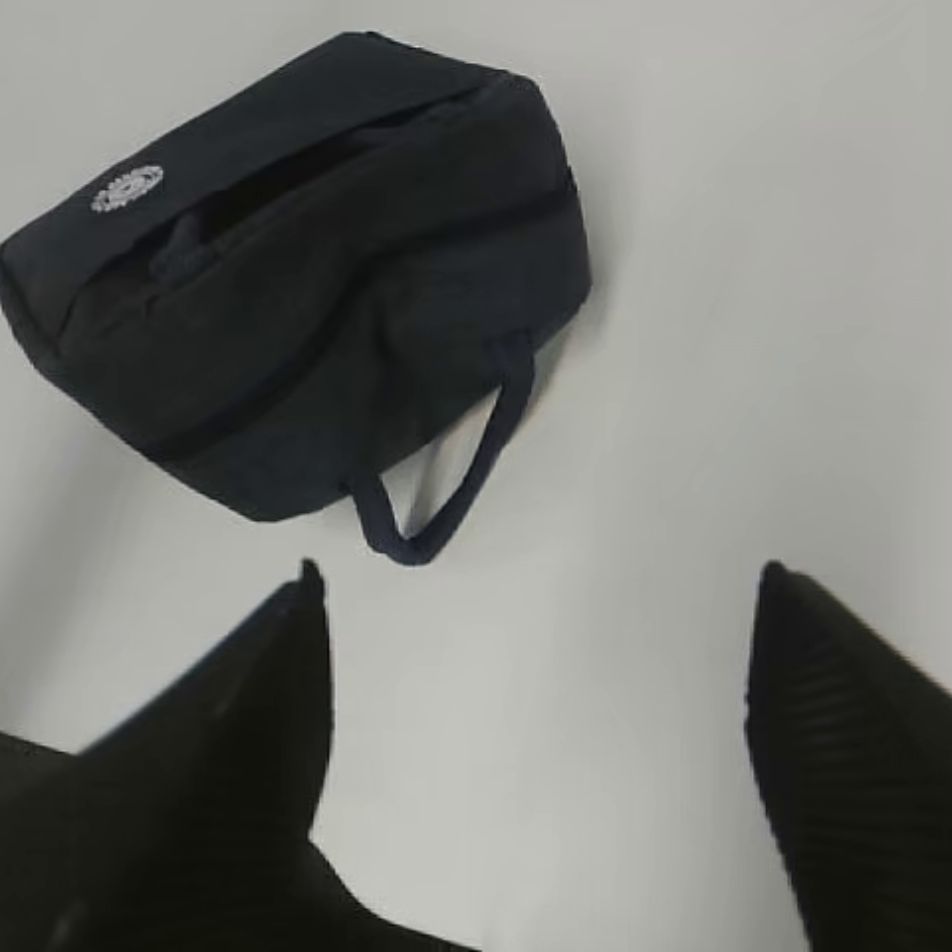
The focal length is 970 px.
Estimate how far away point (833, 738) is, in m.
0.093
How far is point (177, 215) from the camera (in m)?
0.376
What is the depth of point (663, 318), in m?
0.543
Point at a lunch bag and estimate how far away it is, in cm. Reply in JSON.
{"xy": [310, 260], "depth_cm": 36.4}
